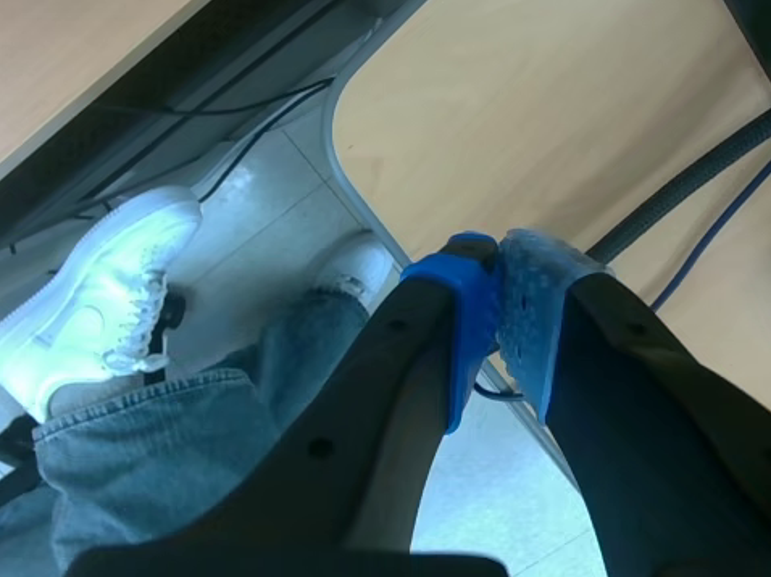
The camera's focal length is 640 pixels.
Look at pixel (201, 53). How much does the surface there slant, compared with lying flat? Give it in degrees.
38
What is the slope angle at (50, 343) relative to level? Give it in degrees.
25
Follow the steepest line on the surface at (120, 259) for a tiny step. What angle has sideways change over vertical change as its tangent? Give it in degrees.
72
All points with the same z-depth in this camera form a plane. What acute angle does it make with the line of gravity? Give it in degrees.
68
